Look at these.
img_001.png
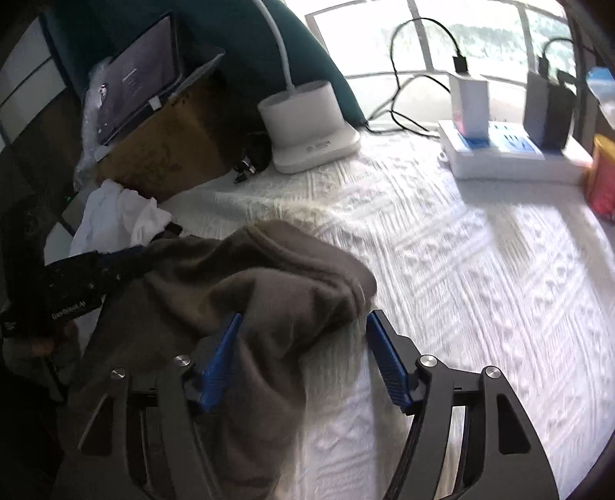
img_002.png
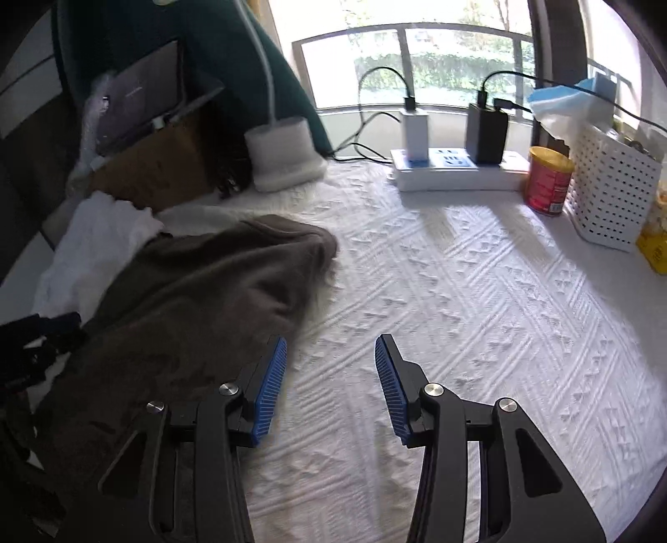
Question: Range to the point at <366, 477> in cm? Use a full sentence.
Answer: The picture puts the point at <366, 477> at a depth of 11 cm.

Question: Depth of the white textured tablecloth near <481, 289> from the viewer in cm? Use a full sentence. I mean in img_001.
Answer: Seen from the camera, the white textured tablecloth near <481, 289> lies at a depth of 11 cm.

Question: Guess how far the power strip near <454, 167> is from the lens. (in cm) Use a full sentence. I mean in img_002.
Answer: The z-distance from the camera to the power strip near <454, 167> is 26 cm.

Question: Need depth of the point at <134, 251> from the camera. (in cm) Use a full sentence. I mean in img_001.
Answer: The depth at the point at <134, 251> is 18 cm.

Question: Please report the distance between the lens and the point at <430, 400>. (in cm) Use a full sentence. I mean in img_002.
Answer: From where the picture was taken, the point at <430, 400> is about 7 cm away.

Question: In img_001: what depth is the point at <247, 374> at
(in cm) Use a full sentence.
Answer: From where the picture was taken, the point at <247, 374> is about 10 cm away.

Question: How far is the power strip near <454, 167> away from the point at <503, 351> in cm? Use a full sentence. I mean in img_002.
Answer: The actual distance between the power strip near <454, 167> and the point at <503, 351> is close to 22 cm.

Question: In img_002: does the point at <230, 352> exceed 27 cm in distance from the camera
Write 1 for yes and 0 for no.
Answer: 0

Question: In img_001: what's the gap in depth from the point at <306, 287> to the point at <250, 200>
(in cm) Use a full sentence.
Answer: The depth of the point at <250, 200> exceeds that of the point at <306, 287> by 11 cm.

